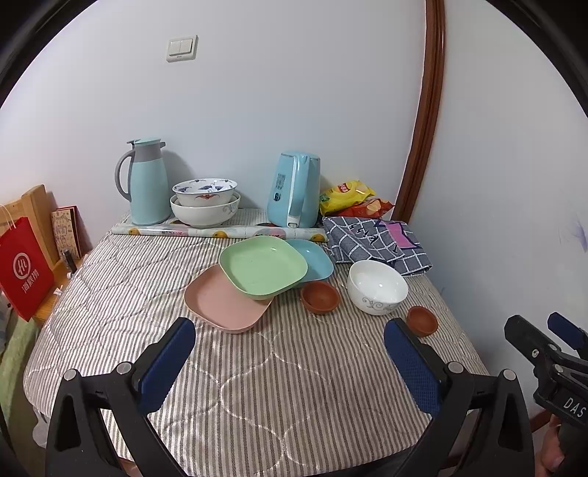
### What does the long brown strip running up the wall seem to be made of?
It seems to be made of wood.

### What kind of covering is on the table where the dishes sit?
A striped tablecloth

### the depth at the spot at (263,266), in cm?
about 43 cm

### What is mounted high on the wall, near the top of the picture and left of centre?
A light switch

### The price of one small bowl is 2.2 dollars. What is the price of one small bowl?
One small bowl costs 2.2 dollars.

